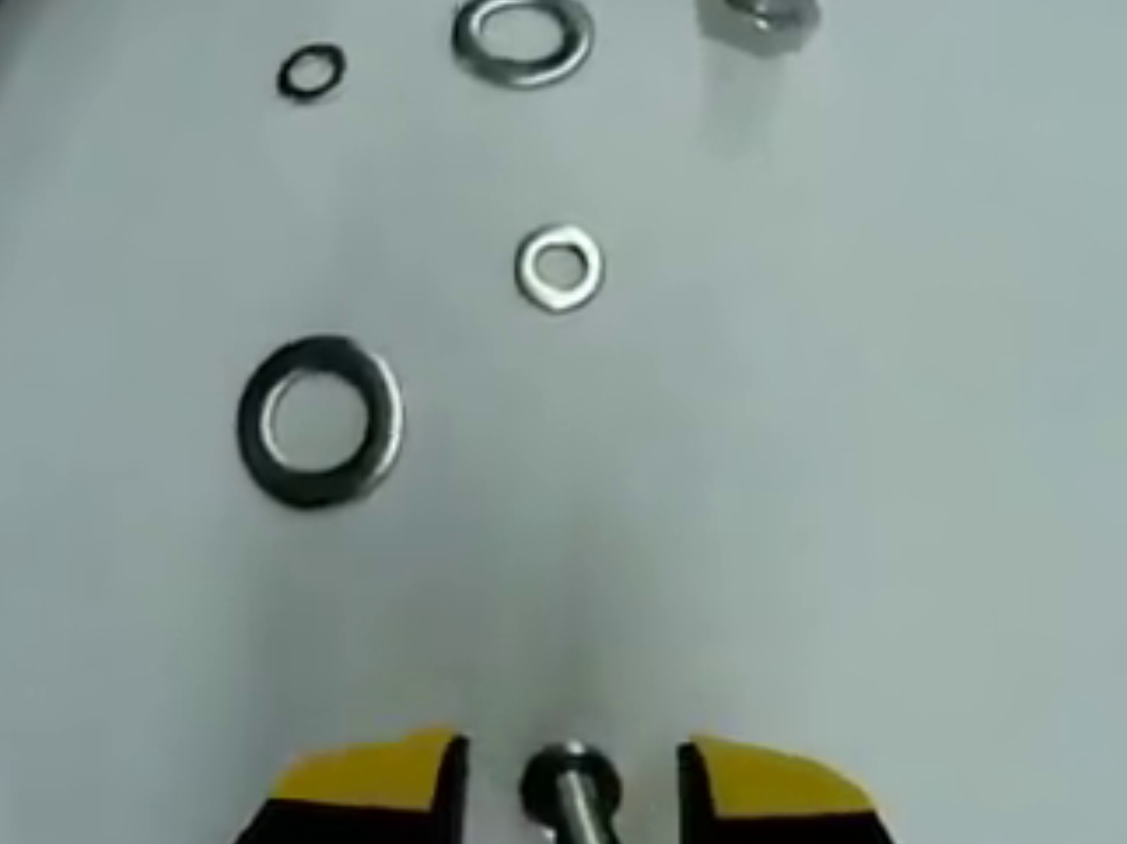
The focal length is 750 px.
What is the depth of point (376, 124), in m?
0.165
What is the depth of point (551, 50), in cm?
17.0
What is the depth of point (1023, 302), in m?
0.163
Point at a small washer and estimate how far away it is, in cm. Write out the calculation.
Position in the image: (558, 299)
Edges: (529, 237), (591, 299)
Size in pixels = sqrt((591 - 529)^2 + (299 - 237)^2) = 88 px
Actual size: about 1.9 cm
Depth = focal length * actual size / size in pixels = 750 * 1.9 / 88 = 16.2 cm
